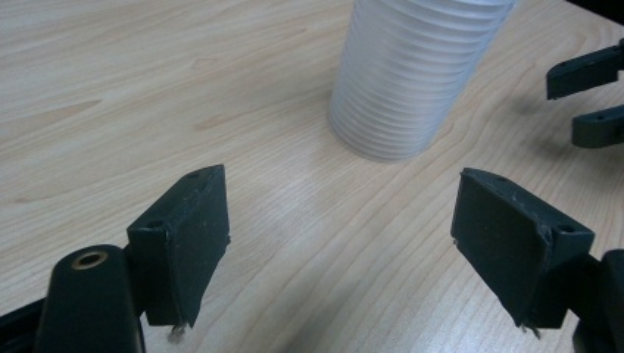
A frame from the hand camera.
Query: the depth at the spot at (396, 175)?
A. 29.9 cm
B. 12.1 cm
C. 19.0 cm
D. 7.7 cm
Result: C.
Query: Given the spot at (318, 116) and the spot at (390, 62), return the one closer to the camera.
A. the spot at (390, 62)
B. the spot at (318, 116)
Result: A.
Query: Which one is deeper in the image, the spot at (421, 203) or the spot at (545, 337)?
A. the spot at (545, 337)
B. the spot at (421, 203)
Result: B.
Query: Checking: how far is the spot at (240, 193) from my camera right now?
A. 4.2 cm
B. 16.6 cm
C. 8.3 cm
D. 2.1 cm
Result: B.
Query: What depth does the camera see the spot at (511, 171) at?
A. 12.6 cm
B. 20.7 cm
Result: B.
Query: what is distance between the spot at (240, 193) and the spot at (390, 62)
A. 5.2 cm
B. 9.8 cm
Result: B.
